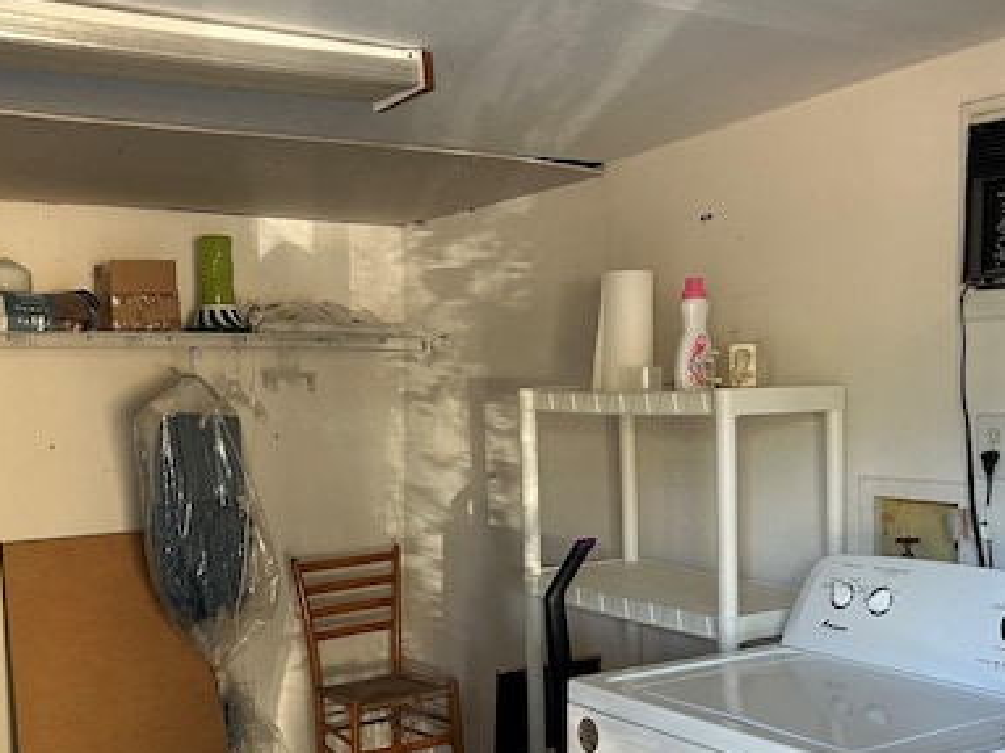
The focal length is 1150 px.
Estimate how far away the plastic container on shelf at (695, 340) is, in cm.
242.6
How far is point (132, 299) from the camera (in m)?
3.383
